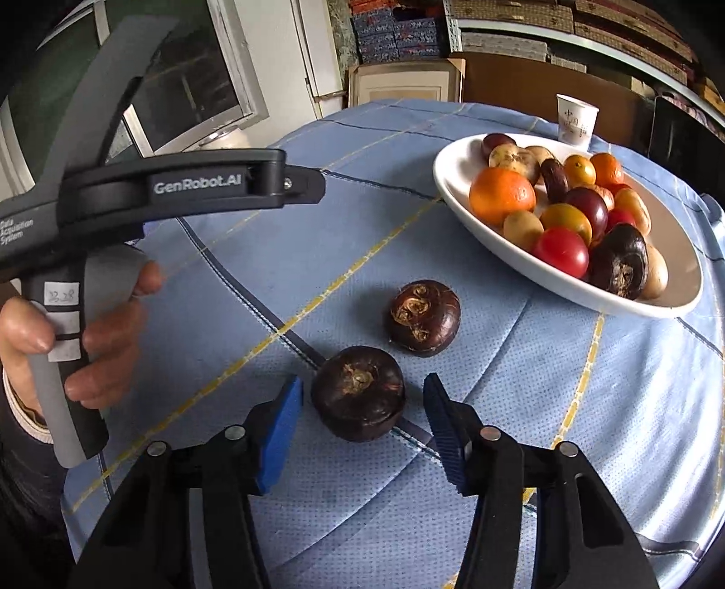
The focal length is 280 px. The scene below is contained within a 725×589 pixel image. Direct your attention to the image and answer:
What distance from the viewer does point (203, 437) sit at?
12.4 cm

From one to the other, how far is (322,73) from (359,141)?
1.280 m

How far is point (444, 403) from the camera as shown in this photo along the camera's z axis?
94 mm

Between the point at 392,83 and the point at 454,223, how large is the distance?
4.450ft

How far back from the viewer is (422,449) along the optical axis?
0.111 metres

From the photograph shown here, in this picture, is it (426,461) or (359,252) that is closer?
(426,461)

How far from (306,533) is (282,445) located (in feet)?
0.163

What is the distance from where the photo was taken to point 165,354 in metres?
0.168

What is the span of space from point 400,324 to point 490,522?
0.321ft

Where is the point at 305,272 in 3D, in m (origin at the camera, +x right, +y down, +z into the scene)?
(-0.042, -0.026, 0.195)

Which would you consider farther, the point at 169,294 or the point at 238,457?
the point at 169,294

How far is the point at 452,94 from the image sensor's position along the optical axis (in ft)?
3.037

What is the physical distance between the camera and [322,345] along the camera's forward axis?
15.4cm

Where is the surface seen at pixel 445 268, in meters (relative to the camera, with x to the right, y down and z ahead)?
(0.052, -0.026, 0.174)

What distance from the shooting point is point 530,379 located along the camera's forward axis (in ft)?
0.392

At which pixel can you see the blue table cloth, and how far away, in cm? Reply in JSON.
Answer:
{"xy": [589, 407], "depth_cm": 10.1}

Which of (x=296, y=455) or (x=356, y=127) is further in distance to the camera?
(x=356, y=127)

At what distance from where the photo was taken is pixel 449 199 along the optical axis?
0.159 meters
